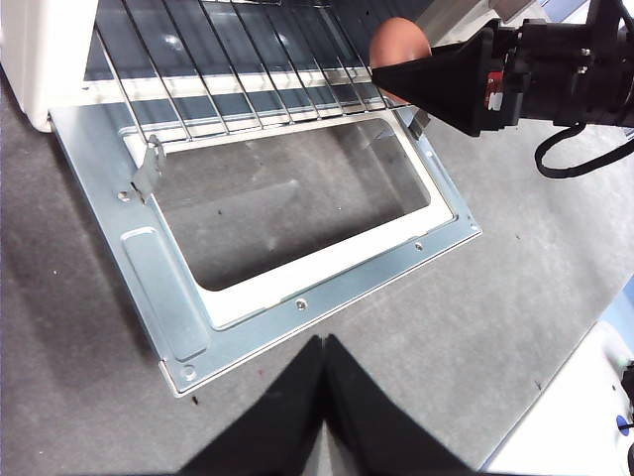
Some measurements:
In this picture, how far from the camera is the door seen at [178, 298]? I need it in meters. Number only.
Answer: 0.226
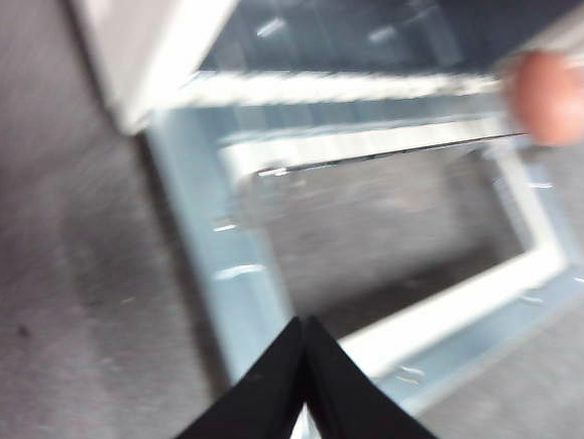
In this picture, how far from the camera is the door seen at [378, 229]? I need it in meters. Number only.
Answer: 0.302
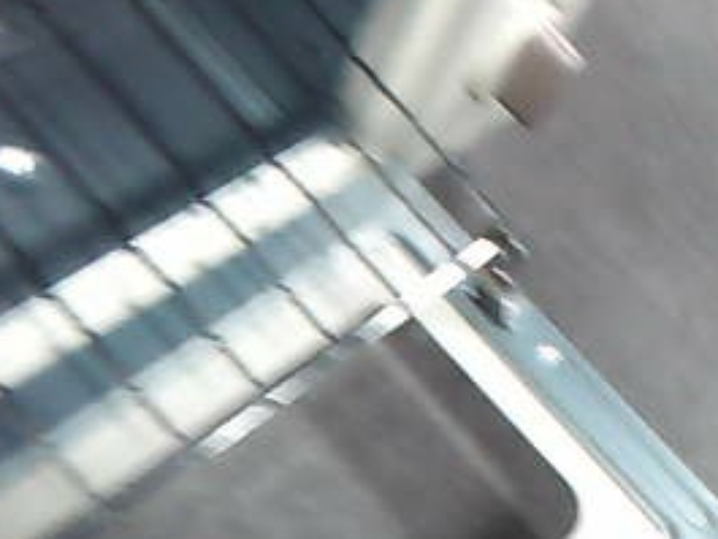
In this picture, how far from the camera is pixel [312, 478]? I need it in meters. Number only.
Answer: 0.372
